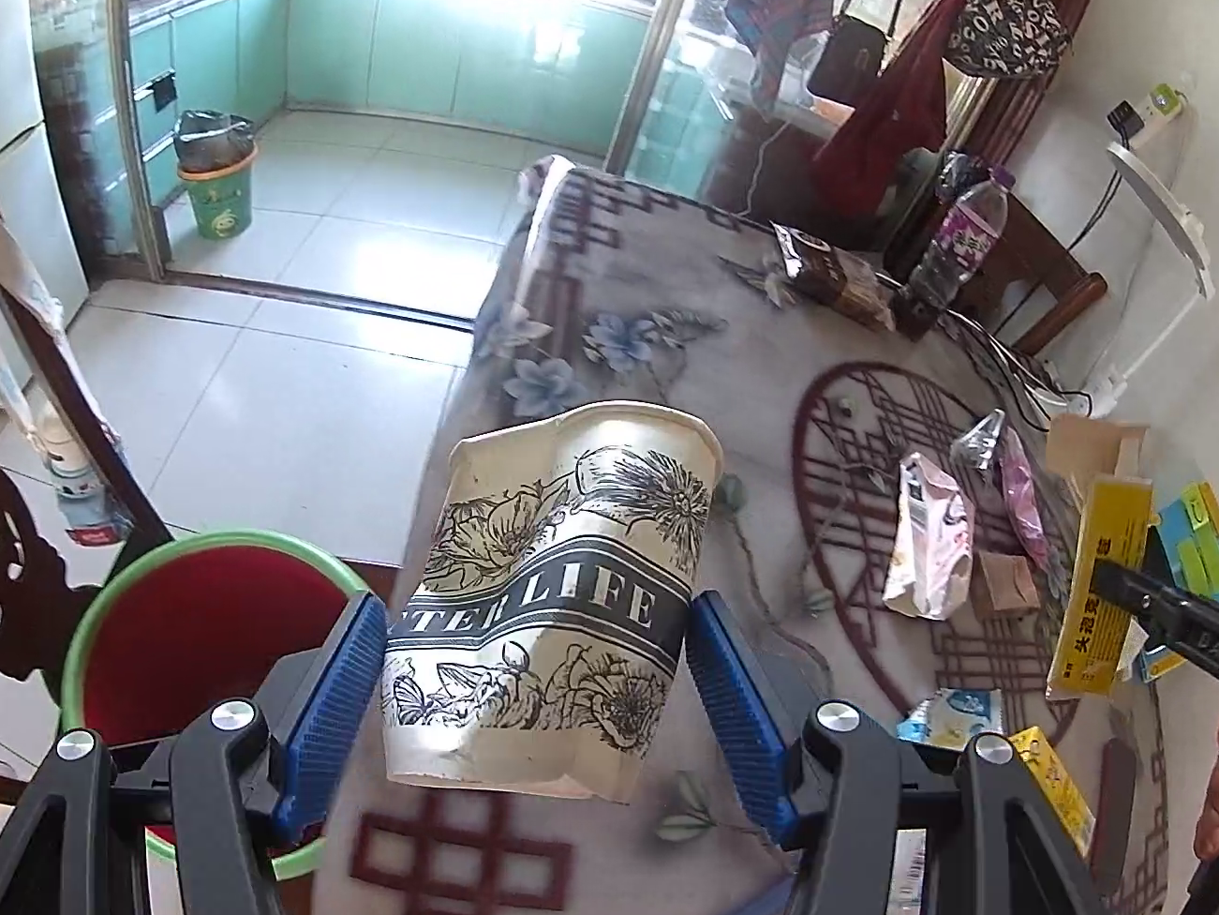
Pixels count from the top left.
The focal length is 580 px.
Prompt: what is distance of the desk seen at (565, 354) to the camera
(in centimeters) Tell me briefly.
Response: It's roughly 42.5 centimetres from the lens.

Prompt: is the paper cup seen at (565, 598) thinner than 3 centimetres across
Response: nope

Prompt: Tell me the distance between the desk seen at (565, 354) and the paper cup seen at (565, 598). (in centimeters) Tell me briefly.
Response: ~34.2 centimetres

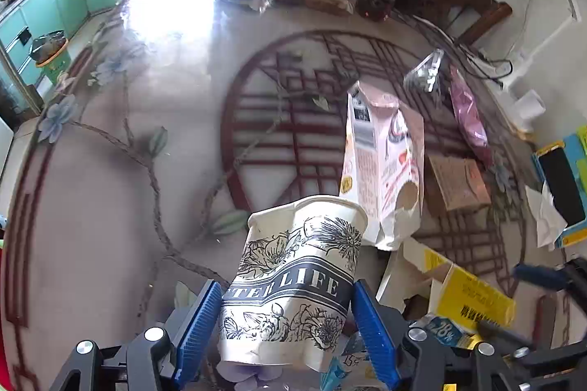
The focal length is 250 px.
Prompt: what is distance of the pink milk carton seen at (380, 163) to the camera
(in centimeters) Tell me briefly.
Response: It's roughly 18.4 centimetres from the lens.

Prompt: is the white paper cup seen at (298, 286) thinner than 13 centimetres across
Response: yep

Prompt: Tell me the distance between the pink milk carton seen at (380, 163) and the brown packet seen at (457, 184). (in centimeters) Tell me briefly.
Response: ~9.7 centimetres

